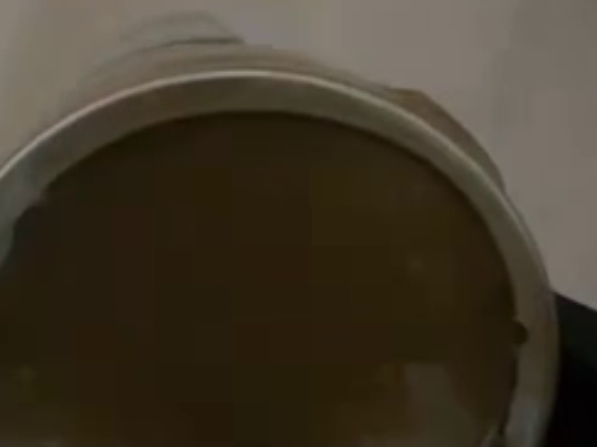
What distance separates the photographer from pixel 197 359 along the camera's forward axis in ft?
0.258

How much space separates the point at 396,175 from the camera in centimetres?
7.8

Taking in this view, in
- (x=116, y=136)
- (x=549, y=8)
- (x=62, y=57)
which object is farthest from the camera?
(x=549, y=8)

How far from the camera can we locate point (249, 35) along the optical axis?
0.241 metres

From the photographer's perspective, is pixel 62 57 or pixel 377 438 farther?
pixel 62 57

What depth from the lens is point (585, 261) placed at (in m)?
0.385

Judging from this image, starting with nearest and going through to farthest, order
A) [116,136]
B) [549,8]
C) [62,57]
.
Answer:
1. [116,136]
2. [62,57]
3. [549,8]

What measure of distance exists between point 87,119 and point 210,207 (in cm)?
1.4

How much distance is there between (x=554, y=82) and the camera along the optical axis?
15.24 inches

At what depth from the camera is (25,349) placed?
2.95 inches

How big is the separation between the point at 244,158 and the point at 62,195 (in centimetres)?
1.7

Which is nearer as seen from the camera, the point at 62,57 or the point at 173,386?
the point at 173,386

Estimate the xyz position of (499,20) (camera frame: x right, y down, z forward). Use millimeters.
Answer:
(93, -96, 387)

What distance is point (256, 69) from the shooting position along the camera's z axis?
0.072m

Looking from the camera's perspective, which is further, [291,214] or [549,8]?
[549,8]

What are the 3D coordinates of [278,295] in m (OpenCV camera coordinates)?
(-0.002, 0.007, 0.078)

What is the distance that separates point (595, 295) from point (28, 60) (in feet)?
0.892

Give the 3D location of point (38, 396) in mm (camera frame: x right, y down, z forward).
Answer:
(-25, 17, 76)

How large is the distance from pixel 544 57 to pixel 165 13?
21.3 cm

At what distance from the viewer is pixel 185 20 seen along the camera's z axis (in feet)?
0.788

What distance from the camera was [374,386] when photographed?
8.2cm

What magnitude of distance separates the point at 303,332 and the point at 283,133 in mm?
19
